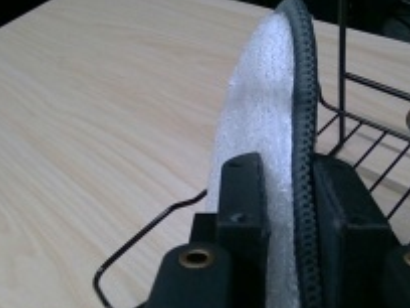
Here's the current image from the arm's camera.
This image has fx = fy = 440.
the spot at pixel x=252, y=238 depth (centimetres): 7.6
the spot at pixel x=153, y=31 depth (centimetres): 49.8
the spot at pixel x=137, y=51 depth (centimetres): 47.5
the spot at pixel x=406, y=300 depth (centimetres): 5.9
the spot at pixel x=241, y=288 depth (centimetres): 7.7
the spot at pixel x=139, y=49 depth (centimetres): 47.9
